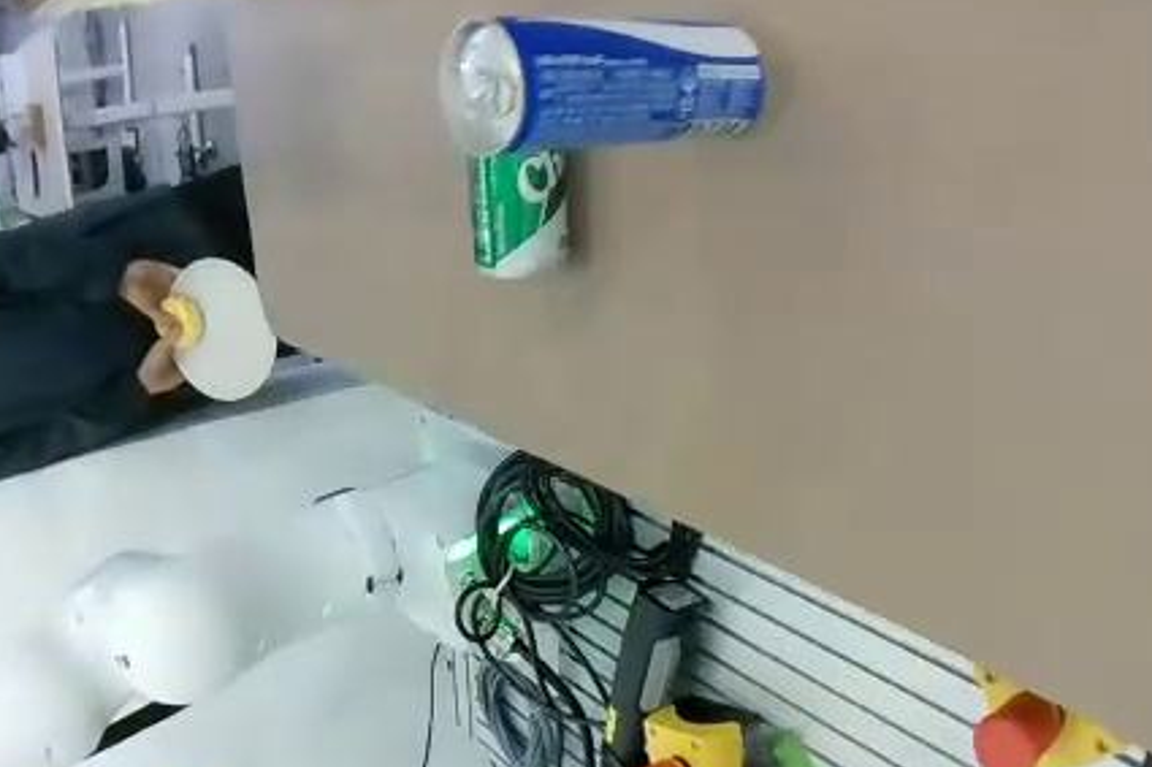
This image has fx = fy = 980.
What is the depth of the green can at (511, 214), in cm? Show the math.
True span ≈ 4.9 cm
Endpoints: (474, 216), (566, 212)
Span in the image = √((566 − 474)² + (216 − 212)²) = 92 px
Distance = focal length × true span ÷ span in the image = 980 × 4.9 ÷ 92 = 52.2 cm
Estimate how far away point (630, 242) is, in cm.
49.0
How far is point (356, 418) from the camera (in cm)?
179.9
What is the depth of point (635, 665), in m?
0.748
